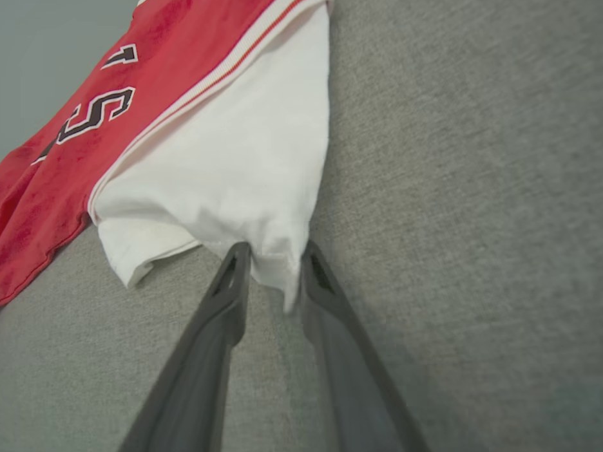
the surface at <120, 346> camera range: 139 mm
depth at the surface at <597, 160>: 74 mm
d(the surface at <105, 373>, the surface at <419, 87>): 175 mm
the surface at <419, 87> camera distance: 100 mm
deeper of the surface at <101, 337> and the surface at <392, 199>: the surface at <101, 337>
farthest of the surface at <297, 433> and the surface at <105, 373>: the surface at <105, 373>
